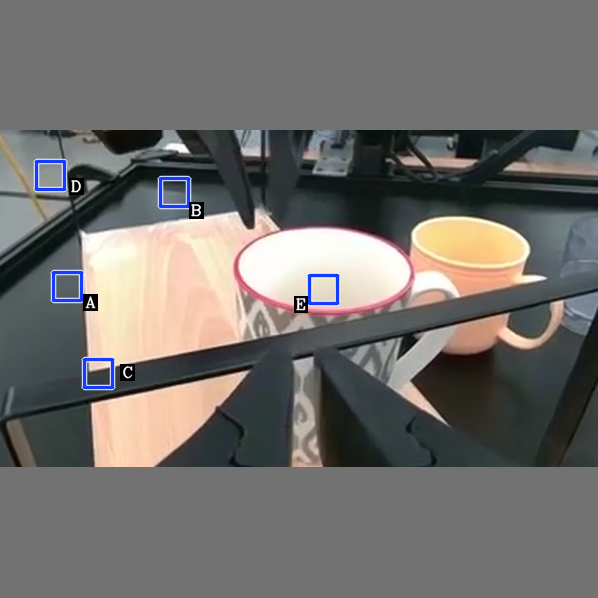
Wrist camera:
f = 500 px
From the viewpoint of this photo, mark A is 51 cm away.
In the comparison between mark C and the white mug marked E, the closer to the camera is mark C.
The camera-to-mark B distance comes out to 73 cm.
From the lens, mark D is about 331 cm away.
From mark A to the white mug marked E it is 37 cm.
